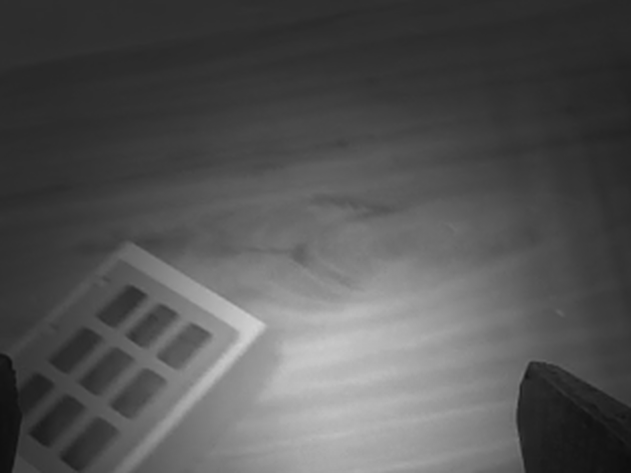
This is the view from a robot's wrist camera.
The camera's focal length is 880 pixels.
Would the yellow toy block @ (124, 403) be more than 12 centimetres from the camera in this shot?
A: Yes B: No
A: Yes
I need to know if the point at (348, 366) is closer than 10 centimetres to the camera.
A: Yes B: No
B: No
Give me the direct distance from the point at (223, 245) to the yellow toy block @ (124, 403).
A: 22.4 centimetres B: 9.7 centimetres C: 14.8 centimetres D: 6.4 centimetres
B: 9.7 centimetres
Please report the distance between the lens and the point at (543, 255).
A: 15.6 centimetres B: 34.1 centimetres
B: 34.1 centimetres
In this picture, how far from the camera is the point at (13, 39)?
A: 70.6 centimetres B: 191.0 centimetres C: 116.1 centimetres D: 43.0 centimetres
D: 43.0 centimetres
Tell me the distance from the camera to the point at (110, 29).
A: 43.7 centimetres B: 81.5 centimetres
A: 43.7 centimetres
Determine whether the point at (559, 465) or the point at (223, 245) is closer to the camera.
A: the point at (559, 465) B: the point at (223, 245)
A: the point at (559, 465)
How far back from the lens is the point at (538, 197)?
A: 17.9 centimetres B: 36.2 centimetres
B: 36.2 centimetres
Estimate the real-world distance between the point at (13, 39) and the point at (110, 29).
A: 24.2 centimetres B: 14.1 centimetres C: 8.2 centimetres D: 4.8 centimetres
D: 4.8 centimetres
